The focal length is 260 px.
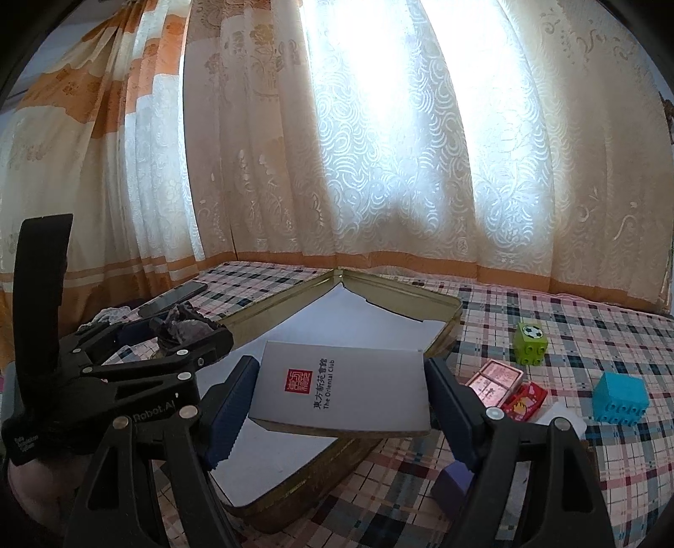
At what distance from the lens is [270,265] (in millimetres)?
610

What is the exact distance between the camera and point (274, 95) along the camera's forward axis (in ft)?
1.389

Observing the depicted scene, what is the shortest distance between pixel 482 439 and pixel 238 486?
0.535 feet

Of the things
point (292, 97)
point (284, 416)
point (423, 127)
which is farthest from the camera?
point (292, 97)

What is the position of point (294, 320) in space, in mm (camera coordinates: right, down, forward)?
(-60, 39, 334)

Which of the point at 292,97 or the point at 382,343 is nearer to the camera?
the point at 382,343

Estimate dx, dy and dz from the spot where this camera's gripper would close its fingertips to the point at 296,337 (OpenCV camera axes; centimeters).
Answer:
(-5.3, 2.0, 17.5)

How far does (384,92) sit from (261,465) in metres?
0.526

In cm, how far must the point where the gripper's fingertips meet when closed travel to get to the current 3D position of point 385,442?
9.8

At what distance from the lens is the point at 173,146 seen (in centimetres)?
58.5

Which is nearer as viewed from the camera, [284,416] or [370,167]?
[284,416]

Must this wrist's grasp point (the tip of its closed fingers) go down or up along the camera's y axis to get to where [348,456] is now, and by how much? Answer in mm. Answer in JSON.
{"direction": "down", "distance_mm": 69}

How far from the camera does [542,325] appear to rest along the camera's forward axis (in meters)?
0.276

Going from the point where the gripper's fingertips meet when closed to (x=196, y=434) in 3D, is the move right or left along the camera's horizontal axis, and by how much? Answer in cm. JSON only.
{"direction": "left", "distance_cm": 4.5}

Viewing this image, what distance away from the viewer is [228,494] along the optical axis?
0.410ft

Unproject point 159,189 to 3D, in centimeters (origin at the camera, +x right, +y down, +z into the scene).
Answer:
(-57.3, -32.0, 63.1)

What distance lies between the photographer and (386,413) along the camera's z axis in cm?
9.3

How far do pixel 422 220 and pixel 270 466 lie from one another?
421 millimetres

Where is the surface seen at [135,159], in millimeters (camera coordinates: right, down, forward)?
(-792, -508, 665)

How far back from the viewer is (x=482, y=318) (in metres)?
0.317

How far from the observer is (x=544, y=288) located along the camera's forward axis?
35.6 cm

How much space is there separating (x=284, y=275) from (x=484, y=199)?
0.411 metres

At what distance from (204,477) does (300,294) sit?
30.3cm

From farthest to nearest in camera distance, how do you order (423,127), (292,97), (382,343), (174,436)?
(292,97) → (423,127) → (382,343) → (174,436)

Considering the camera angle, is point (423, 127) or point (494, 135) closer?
point (494, 135)

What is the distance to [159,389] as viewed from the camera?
0.287ft

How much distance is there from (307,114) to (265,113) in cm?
11.7
